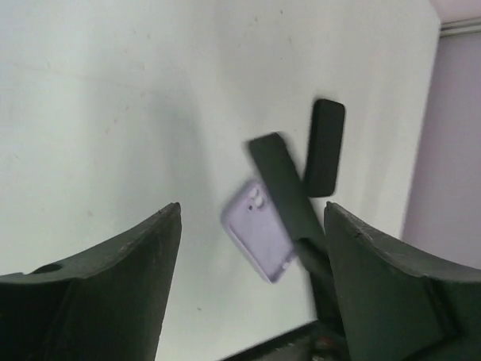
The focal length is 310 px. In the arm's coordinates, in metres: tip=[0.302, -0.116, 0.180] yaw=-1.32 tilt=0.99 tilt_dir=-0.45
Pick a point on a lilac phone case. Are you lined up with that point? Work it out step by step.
Lilac phone case: pixel (255, 232)
Going straight down, the gripper lands at: (114, 163)
Offset right in the image ≈ 0.174 m
Offset up in the image ≈ -0.115 m
Image right, in the arm's axes = (cos(yaw), sin(yaw)) = (cos(-1.32), sin(-1.32)) = (0.248, -0.969)
Image up, in the arm's axes = (-sin(yaw), cos(yaw)) = (0.969, 0.248)
Move = offset right × image right + offset up × image up = 0.174 × (0.248, -0.969) + (-0.115) × (0.969, 0.248) = (-0.068, -0.197) m
Target = tip + move = (0.302, -0.116) + (-0.068, -0.197) = (0.234, -0.313) m
Distance to move = √((-0.068)² + (-0.197)²) = 0.208 m
Lined up (within 0.02 m)? 0.208 ≥ 0.02, so no
